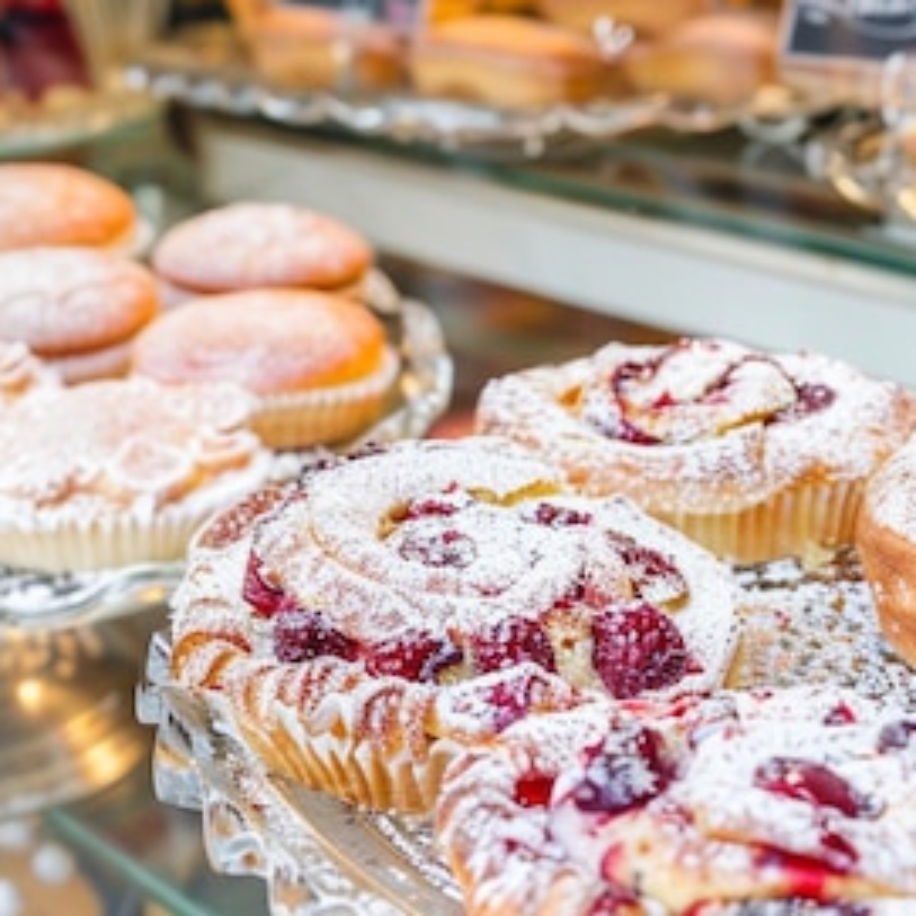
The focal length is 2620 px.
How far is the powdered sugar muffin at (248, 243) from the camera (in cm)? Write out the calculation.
Edge pixels: (150, 255), (371, 248)
True span ~ 6.2 cm
Span in pixels = sqrt((371 - 150)**2 + (255 - 248)**2) = 221 px
Depth = focal length * true span / span in pixels = 2620 * 6.2 / 221 = 73.5 cm
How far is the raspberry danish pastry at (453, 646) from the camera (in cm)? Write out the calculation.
Edge pixels: (214, 714), (661, 521)
True span ~ 8.8 cm
Span in pixels = sqrt((661 - 214)**2 + (714 - 521)**2) = 487 px
Depth = focal length * true span / span in pixels = 2620 * 8.8 / 487 = 47.3 cm
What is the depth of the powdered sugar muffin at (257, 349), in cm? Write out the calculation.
Edge pixels: (129, 369), (400, 369)
True span ~ 7.0 cm
Span in pixels = 400 - 129 = 271 px
Depth = focal length * true span / span in pixels = 2620 * 7.0 / 271 = 67.7 cm
